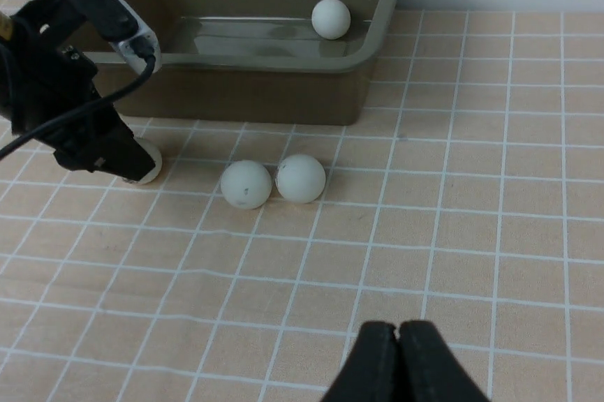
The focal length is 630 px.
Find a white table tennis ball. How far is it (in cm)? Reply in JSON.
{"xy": [299, 172], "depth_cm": 49.5}
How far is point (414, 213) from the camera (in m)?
0.498
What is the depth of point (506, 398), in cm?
38.8
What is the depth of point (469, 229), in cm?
48.0
